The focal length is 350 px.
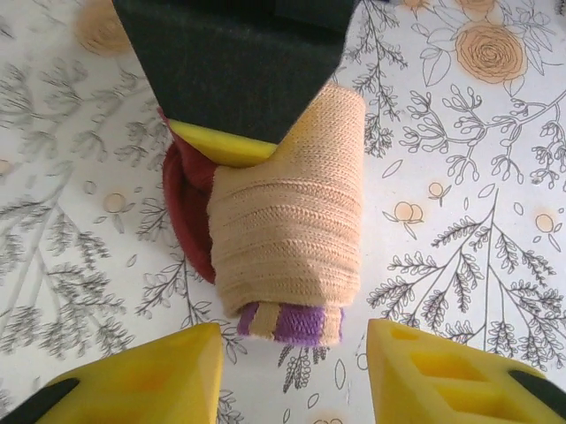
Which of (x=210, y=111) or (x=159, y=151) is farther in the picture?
(x=159, y=151)

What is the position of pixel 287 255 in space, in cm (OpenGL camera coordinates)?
(0.1, -1.3, -10.5)

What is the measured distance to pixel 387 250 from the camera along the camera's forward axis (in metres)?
0.157

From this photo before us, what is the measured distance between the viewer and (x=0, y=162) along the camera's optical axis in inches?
6.13

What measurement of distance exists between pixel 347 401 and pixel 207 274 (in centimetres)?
7.7

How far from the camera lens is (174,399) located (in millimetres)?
61

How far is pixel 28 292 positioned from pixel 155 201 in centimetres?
6.3

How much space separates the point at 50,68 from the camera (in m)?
0.169

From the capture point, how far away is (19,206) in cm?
15.1

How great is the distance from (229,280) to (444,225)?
0.105 m

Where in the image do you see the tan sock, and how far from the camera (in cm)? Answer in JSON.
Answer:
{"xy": [287, 222], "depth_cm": 10.7}

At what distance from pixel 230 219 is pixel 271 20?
6.2 centimetres

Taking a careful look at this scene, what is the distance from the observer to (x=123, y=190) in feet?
0.512

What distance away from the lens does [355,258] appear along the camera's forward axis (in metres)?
0.114

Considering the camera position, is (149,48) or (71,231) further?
(71,231)

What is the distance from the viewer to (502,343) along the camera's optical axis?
0.491 ft

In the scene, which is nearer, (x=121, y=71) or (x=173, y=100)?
(x=173, y=100)

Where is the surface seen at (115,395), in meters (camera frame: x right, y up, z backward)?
(-0.030, -0.032, -0.060)
